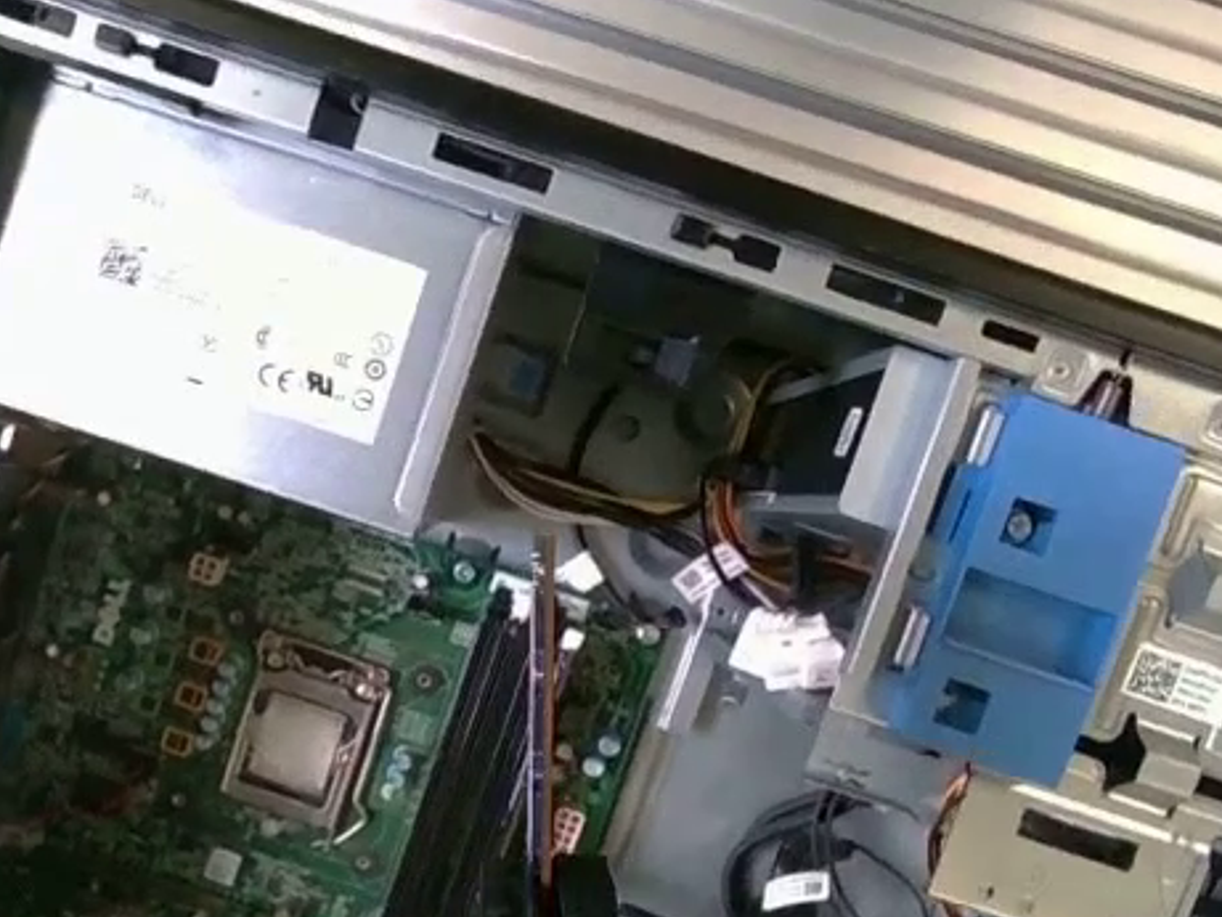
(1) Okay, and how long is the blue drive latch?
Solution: 80mm.
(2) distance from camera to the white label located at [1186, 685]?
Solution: 242mm.
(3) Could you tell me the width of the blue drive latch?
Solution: 46mm.
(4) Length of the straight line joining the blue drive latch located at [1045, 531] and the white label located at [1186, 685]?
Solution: 52mm.
